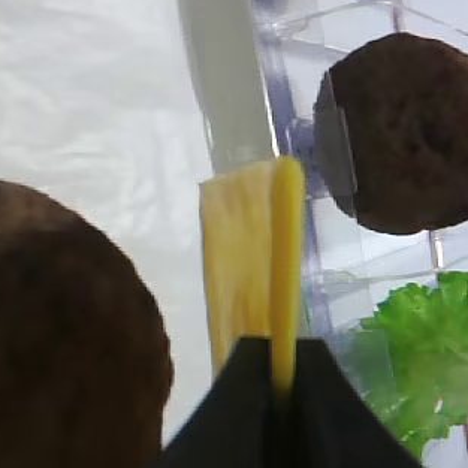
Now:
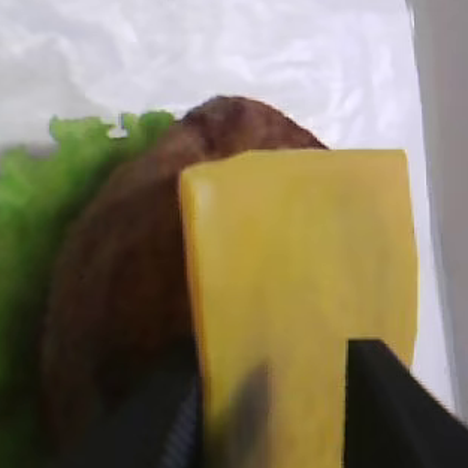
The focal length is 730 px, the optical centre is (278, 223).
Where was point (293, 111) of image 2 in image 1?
[80, 198]
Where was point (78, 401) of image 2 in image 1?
out of view
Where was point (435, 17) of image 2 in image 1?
[226, 116]
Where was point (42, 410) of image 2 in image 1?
out of view
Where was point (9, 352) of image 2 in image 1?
out of view
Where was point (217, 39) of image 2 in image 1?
out of view
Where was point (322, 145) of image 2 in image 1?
[90, 225]
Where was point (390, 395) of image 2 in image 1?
on the gripper
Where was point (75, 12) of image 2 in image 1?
out of view
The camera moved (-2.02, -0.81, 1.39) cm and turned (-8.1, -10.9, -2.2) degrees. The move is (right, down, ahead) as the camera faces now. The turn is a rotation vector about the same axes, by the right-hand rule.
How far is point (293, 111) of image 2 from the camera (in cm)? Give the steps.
In image 1: (80, 198)
Lens distortion: small
Without the rotation = (80, 198) rotated by (8.1, 10.9, 2.2) degrees = (225, 91)
Parallax in x = 225 - 293 = -68 px
Pixels from centre = 225 - 278 = -53 px
Depth = (focal length * move right - pixels from centre * move ahead) / parallax = (730 * (-2.02) - (-53) * 1.39) / (-68) = (-1474.6 - (-73.67)) / (-68) = -1400.93 / (-68) = 20.6 cm
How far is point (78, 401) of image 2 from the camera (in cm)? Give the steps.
In image 1: out of view, so can't triangulate
Depth: about 12.1 cm
